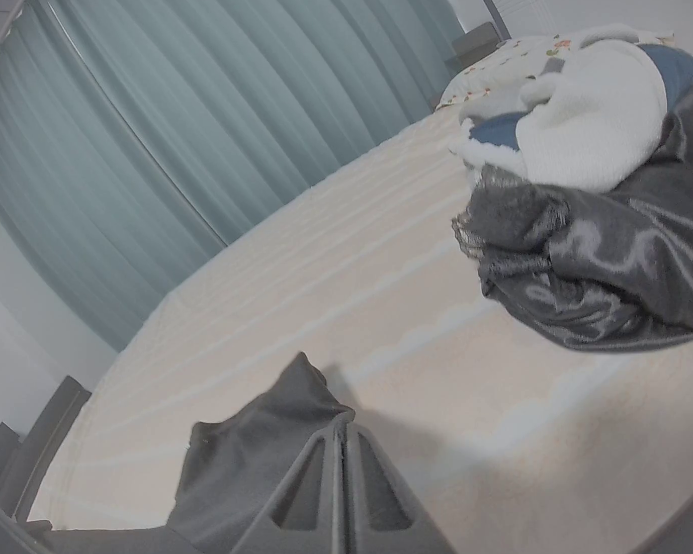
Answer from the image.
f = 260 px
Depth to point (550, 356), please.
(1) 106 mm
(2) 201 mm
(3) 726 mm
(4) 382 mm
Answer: 1
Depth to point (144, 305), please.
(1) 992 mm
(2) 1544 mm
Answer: 2
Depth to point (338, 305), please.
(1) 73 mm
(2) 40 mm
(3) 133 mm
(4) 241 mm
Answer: 4
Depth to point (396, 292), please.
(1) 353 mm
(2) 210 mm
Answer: 2
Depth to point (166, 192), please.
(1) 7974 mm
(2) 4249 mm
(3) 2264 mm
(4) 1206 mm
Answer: 4
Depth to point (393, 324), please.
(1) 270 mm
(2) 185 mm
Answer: 2
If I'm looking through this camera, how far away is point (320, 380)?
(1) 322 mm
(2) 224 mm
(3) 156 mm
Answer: 3
